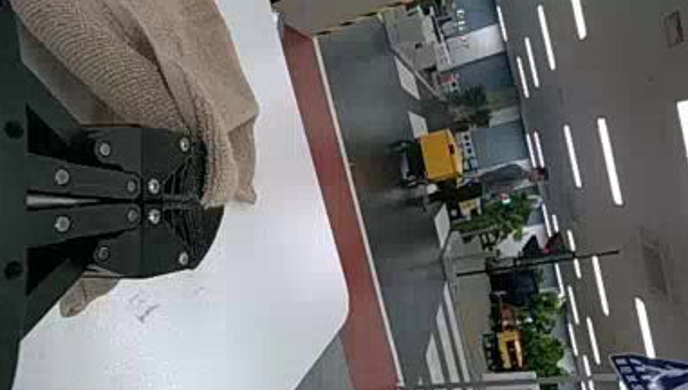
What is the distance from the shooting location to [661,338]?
499.3cm

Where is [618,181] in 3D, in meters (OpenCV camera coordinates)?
(3.874, -0.193, 5.390)

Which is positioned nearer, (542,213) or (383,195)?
(383,195)

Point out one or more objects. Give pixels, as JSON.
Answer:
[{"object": "towel", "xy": [183, 65]}]

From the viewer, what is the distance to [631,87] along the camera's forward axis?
14.097 feet

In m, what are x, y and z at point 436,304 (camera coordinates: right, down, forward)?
(1.234, 1.464, 5.204)

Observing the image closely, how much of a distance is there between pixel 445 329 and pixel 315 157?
378.5cm

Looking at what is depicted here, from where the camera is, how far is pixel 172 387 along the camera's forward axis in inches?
10.43

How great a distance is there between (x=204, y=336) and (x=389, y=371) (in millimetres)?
3004

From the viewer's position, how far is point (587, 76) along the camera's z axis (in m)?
5.823

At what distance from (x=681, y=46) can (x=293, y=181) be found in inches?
159.84

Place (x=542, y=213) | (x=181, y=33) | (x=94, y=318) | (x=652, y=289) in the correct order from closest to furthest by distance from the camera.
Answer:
(x=94, y=318) → (x=181, y=33) → (x=652, y=289) → (x=542, y=213)

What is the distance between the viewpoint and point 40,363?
0.659ft

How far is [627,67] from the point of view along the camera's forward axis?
4.286 meters

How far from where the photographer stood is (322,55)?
3258mm

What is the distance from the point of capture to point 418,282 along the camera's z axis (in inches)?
179.03

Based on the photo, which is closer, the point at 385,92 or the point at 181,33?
the point at 181,33

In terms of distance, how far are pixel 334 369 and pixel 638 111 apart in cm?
436.0
